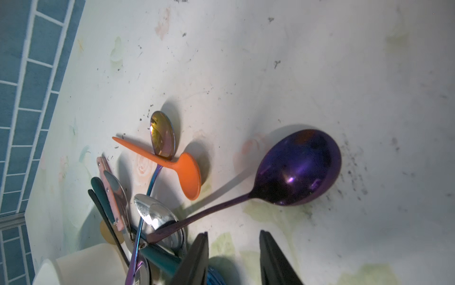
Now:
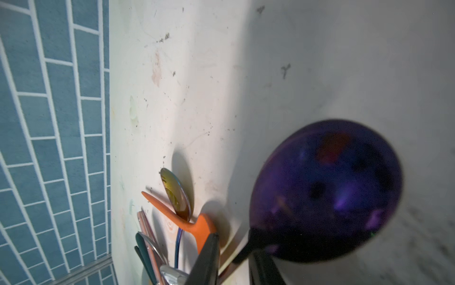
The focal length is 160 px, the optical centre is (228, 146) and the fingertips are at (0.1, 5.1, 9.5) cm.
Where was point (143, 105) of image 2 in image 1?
[135, 51]
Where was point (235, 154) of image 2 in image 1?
[228, 111]
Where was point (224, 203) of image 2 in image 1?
[209, 147]
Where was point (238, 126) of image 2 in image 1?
[235, 92]
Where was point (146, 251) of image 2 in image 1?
[104, 194]
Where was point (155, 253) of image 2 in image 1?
[117, 195]
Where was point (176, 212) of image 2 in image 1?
[160, 152]
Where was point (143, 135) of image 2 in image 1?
[126, 80]
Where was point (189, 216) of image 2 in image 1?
[172, 156]
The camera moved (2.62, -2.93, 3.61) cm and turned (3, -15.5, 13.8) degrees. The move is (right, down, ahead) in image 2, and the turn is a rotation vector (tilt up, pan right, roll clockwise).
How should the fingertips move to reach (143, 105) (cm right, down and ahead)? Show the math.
Match in image 1: (135, 51)
Lens distortion: small
Without the rotation = (135, 51) rotated by (-3, 15.5, -13.8) degrees = (172, 89)
Shift in x = 172 - 143 = 29 px
Pixels from centre = 172 - 228 = -56 px
Depth = (focal length · move right - pixels from centre · move ahead) / shift = (160 · 2.62 - (-56) · 3.61) / 29 = (419.2 - (-202.16)) / 29 = 621.36 / 29 = 21.4 cm
Right of the camera ≈ -11.5 cm
Down from the camera ≈ -5.2 cm
From the fingertips = (right, down, depth) - fingertips = (-11.5, -5.2, 21.4) - (0.1, 5.1, 9.5) = (-11.6, -10.3, 11.9) cm
Would closing now pinch that exact spot? no
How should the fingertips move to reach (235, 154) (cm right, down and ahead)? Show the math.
Match in image 1: (228, 111)
Lens distortion: small, but non-square pixels can throw off triangulation
Depth by eye ≈ 10.0 cm
Right of the camera = (x - centre x) · depth / focal length = (235 - 228) · 10.0 / 160 = 0.4 cm
Down from the camera = (y - centre y) · depth / focal length = (154 - 146) · 10.0 / 160 = 0.5 cm
From the fingertips = (right, down, depth) - fingertips = (0.4, 0.5, 10.0) - (0.1, 5.1, 9.5) = (0.3, -4.6, 0.5) cm
Would closing now pinch that exact spot? no
